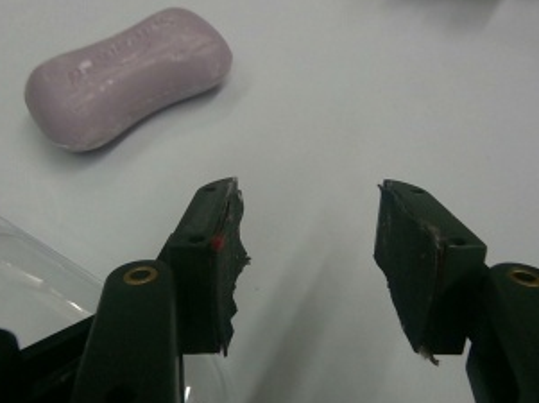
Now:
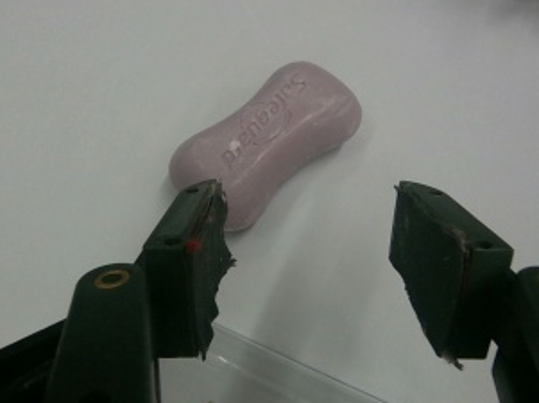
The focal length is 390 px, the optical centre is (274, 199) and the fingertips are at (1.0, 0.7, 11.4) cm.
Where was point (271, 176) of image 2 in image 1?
[118, 100]
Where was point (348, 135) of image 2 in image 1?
[212, 77]
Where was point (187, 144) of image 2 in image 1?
[44, 63]
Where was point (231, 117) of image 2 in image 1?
[95, 44]
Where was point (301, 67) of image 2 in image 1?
[177, 10]
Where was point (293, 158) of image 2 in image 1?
[147, 88]
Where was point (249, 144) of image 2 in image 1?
[101, 66]
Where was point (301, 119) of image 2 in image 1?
[159, 50]
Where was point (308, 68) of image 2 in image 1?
[183, 12]
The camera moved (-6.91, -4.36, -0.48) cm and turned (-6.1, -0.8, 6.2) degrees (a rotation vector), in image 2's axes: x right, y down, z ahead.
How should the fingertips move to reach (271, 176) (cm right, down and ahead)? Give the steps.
Match in image 1: (118, 100)
Lens distortion: small
Corrected for the turn = (118, 100) rotated by (6.1, 0.8, -6.2) degrees = (107, 73)
Shift in x = 107 - 271 = -164 px
Pixels from centre = 107 - 274 = -167 px
Depth = (focal length * move right - pixels from centre * move ahead) / shift = (390 * (-6.91) - (-167) * (-0.48)) / (-164) = (-2694.9 - 80.16) / (-164) = -2775.06 / (-164) = 16.9 cm
Right of the camera = (x - centre x) * depth / focal length = (271 - 274) * 16.9 / 390 = -0.1 cm
Down from the camera = (y - centre y) * depth / focal length = (176 - 199) * 16.9 / 390 = -1.0 cm
Offset = (right, down, depth) - fingertips = (-0.1, -1.0, 16.9) - (1.0, 0.7, 11.4) = (-1.1, -1.7, 5.5) cm
If I closed now, would that point be between the fingertips? no
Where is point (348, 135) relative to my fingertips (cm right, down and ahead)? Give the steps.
Match in image 1: (212, 77)
Lens distortion: small
Corrected for the turn = (212, 77) rotated by (6.1, 0.8, -6.2) degrees = (200, 38)
Shift in x = 200 - 348 = -148 px
Pixels from centre = 200 - 274 = -74 px
Depth = (focal length * move right - pixels from centre * move ahead) / shift = (390 * (-6.91) - (-74) * (-0.48)) / (-148) = (-2694.9 - 35.52) / (-148) = -2730.42 / (-148) = 18.4 cm
Right of the camera = (x - centre x) * depth / focal length = (348 - 274) * 18.4 / 390 = 3.5 cm
Down from the camera = (y - centre y) * depth / focal length = (135 - 199) * 18.4 / 390 = -3.0 cm
Offset = (right, down, depth) - fingertips = (3.5, -3.0, 18.4) - (1.0, 0.7, 11.4) = (2.5, -3.7, 7.0) cm
If I closed now, would that point be between the fingertips? no
